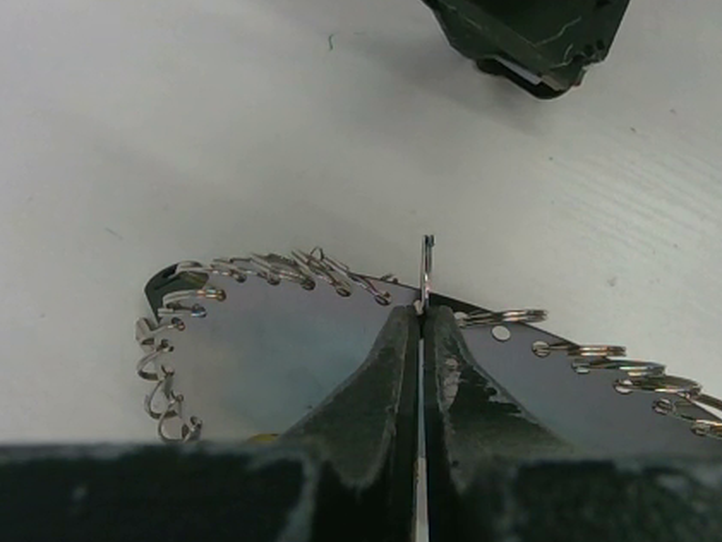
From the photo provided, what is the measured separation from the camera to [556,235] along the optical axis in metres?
0.254

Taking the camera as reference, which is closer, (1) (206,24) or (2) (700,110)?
(2) (700,110)

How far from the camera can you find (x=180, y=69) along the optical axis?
294 millimetres

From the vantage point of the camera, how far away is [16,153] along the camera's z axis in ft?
0.935

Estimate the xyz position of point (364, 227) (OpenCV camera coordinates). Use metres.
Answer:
(0.002, -0.017, 0.261)

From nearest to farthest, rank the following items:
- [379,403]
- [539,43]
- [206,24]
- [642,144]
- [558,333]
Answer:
[379,403] → [539,43] → [558,333] → [642,144] → [206,24]

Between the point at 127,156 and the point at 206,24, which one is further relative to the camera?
the point at 206,24

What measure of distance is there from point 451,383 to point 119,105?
0.786 feet

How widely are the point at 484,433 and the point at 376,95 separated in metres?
0.223

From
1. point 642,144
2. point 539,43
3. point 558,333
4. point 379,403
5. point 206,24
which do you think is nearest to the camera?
point 379,403

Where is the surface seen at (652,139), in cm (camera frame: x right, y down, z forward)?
(12.1, -5.5, 26.5)

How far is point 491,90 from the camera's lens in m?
0.279

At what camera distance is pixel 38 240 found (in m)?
0.270

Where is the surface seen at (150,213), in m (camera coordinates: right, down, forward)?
(-0.082, -0.023, 0.270)

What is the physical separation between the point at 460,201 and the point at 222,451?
0.767 feet

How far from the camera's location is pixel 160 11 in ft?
1.003

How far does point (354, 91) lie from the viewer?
284 millimetres

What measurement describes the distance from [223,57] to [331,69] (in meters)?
0.048

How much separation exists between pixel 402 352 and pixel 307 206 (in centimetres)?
16.0

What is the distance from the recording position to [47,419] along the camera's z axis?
0.806 feet

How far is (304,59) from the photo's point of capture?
291 millimetres

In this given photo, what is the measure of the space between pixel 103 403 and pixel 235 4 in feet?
0.592

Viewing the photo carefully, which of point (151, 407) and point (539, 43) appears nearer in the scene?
point (539, 43)
